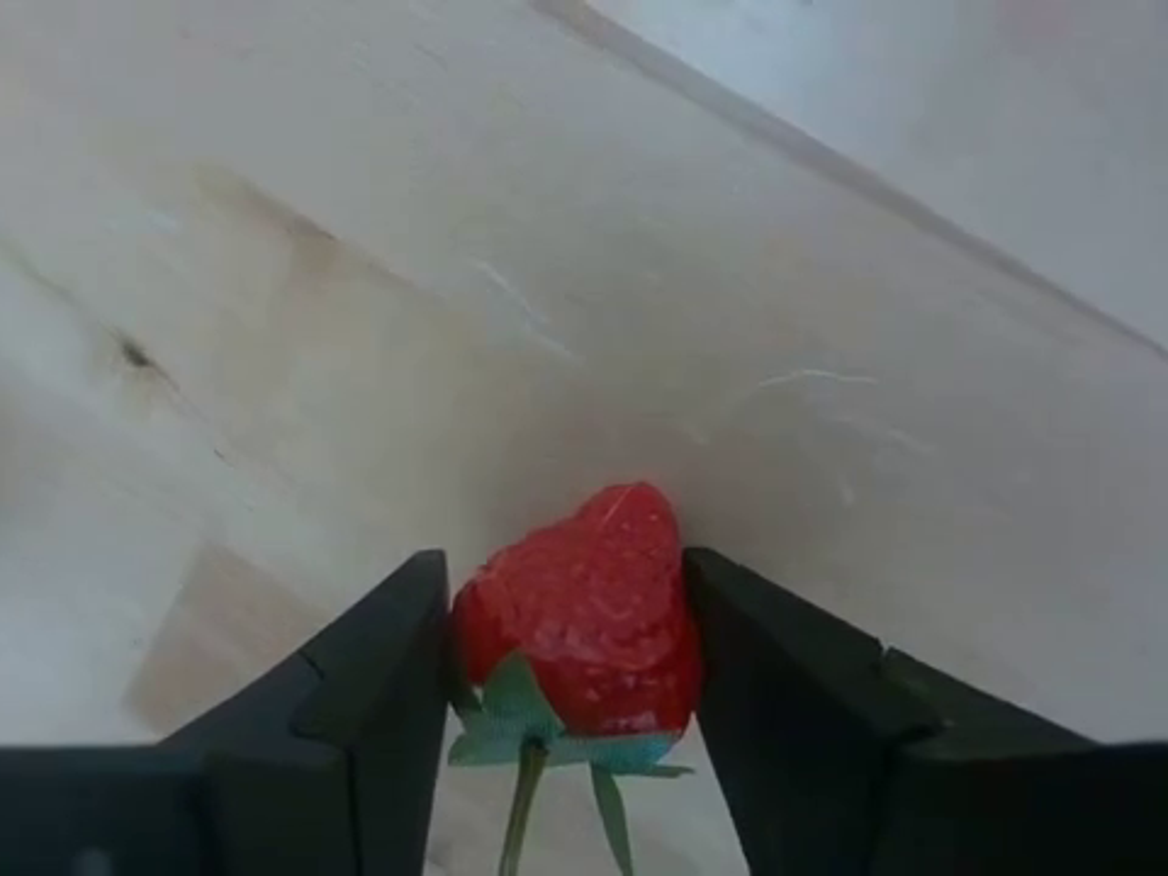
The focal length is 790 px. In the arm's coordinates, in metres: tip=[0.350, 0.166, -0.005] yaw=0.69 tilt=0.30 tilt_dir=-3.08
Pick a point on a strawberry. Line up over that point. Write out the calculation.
Strawberry: at (580, 614)
Spot straight below the gripper: (565, 576)
Gap right in the picture: about 0.004 m
Gap up in the picture: about 0.003 m
Picture right, in the arm's axes = (cos(yaw), sin(yaw)) = (cos(0.69), sin(0.69)) = (0.771, 0.637)
Picture up, in the arm's axes = (-sin(yaw), cos(yaw)) = (-0.637, 0.771)
Move = gap right * picture right + gap up * picture up = 0.004 * (0.771, 0.637) + 0.003 * (-0.637, 0.771) = (0.001, 0.005) m
Goal = tip + move = (0.350, 0.166) + (0.001, 0.005) = (0.351, 0.171) m
Distance to move = sqrt(0.001^2 + 0.005^2) = 0.005 m
Lined up before moving (within 0.02 m)? 0.005 < 0.02, so yes
